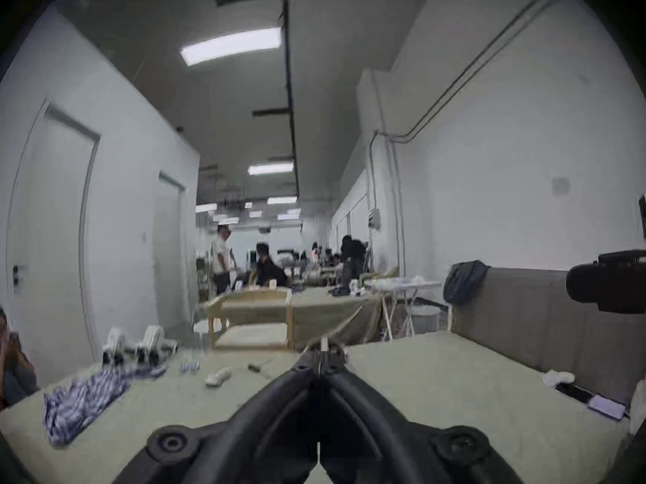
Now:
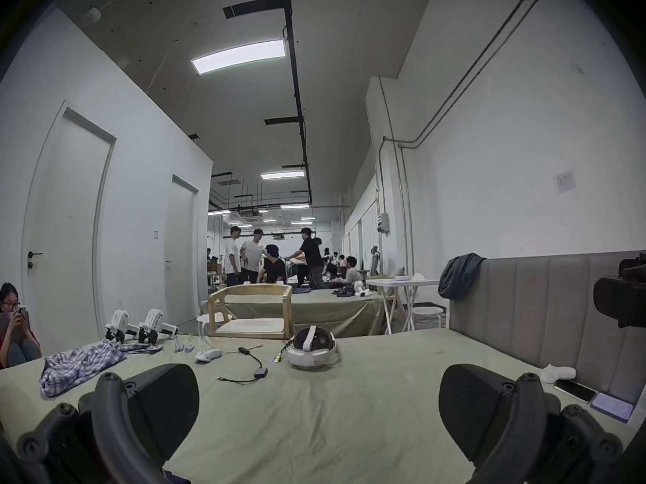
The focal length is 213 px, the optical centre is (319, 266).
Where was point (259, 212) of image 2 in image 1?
[245, 206]
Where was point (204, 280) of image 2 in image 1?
[194, 283]
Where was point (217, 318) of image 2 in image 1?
[216, 328]
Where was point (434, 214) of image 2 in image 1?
[426, 210]
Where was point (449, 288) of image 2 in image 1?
[455, 294]
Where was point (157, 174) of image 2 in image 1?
[144, 172]
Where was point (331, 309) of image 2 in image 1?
[330, 311]
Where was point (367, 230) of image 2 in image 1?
[357, 225]
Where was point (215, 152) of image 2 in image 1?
[201, 145]
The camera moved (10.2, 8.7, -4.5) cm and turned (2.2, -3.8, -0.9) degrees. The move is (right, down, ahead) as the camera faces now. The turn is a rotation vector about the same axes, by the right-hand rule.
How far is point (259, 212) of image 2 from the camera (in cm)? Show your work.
In image 1: (245, 206)
Lens distortion: small
With the camera's turn undone = (245, 206) rotated by (-2.2, 3.8, 0.9) degrees = (262, 215)
Shift in x = 262 − 259 = 3 px, too small to triangulate
Depth by eye ≈ 762.3 cm
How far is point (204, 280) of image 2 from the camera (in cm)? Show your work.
In image 1: (194, 283)
Lens distortion: too large to triangulate
Depth by eye ≈ 366.6 cm
